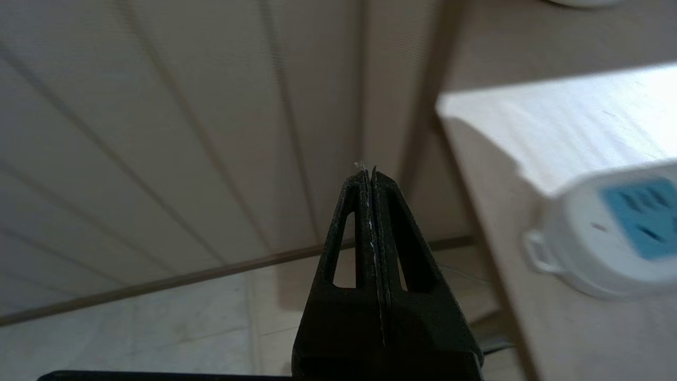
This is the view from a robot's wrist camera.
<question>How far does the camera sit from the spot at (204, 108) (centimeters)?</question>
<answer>42.4</answer>
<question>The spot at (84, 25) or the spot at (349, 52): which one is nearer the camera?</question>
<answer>spot at (84, 25)</answer>
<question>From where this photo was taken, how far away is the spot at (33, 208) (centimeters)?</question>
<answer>50.9</answer>
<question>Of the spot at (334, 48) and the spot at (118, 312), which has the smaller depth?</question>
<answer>spot at (334, 48)</answer>
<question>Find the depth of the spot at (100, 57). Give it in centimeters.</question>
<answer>34.2</answer>
